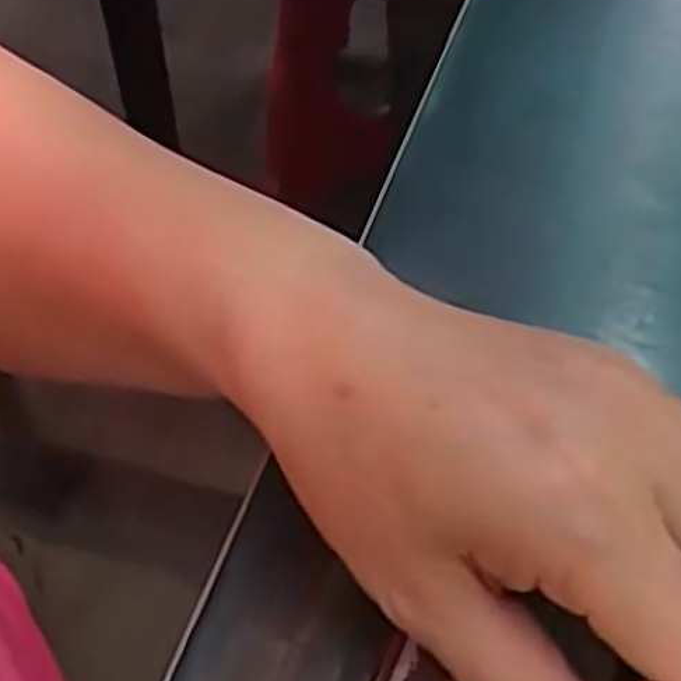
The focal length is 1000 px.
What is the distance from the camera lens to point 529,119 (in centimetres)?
37.6

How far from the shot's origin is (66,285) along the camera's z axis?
27.4cm

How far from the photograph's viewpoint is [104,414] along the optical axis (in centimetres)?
103.5

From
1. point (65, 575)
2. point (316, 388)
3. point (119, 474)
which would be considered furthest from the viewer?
point (119, 474)

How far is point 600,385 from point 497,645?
0.058 meters

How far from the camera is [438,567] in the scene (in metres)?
0.202

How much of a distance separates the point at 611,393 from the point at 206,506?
84.3 centimetres

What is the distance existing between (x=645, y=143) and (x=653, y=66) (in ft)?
0.135

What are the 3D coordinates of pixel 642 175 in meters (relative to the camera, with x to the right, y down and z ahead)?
(0.106, -0.058, 0.352)

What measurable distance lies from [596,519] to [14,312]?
0.180 meters

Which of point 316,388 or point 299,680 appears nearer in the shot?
point 316,388

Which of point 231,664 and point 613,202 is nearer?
point 231,664

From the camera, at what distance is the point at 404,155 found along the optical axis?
1.237 ft

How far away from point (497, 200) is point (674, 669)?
20.9cm

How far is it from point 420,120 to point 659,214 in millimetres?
97

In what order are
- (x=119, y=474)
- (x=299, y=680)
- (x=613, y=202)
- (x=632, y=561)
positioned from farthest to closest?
(x=119, y=474) → (x=613, y=202) → (x=299, y=680) → (x=632, y=561)

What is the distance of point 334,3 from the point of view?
0.535m

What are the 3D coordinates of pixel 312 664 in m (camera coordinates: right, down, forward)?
(-0.007, 0.080, 0.245)

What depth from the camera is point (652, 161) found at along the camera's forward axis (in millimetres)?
355

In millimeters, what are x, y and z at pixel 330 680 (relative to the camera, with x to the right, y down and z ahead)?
(-2, 83, 242)

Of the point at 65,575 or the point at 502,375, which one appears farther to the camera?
the point at 65,575

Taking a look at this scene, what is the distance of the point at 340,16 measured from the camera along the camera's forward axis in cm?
53.9

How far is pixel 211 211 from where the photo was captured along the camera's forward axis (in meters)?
0.262
